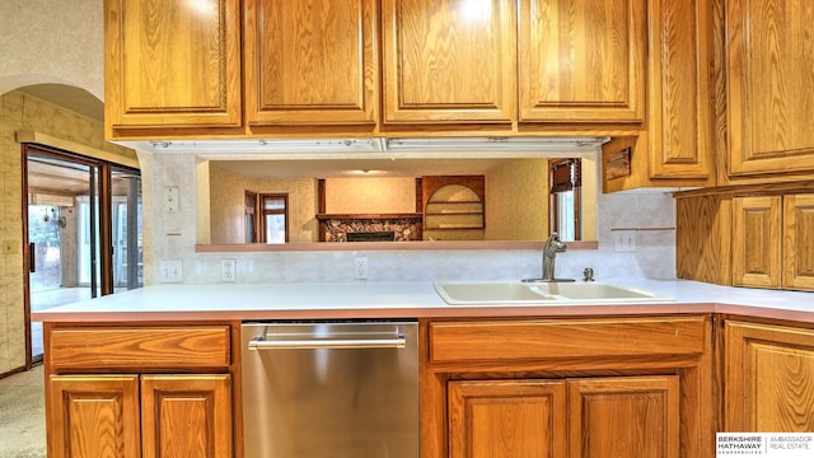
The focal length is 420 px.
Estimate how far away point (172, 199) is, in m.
1.94
